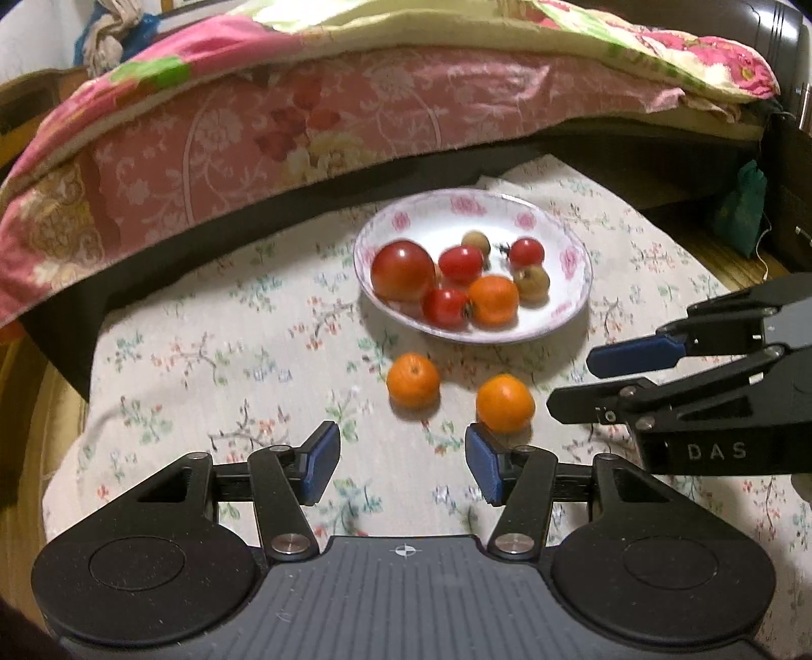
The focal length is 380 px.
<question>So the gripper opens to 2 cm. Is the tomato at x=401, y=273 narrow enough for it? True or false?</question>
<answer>false</answer>
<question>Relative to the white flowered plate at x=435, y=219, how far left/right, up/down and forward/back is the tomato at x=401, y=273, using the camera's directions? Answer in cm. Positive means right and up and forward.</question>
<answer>[-3.1, -7.1, -10.1]</answer>
